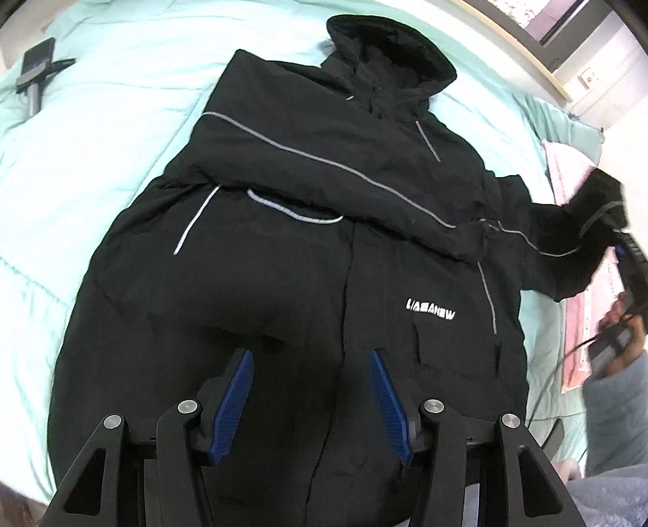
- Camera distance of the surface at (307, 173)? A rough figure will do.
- 28 centimeters
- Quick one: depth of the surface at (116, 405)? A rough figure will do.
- 15 centimeters
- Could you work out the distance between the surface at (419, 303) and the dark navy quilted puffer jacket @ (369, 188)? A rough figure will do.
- I don't see any dark navy quilted puffer jacket in this image.
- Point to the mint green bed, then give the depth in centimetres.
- (100, 158), 23 centimeters
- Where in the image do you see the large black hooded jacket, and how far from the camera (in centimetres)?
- (301, 263), 25 centimeters
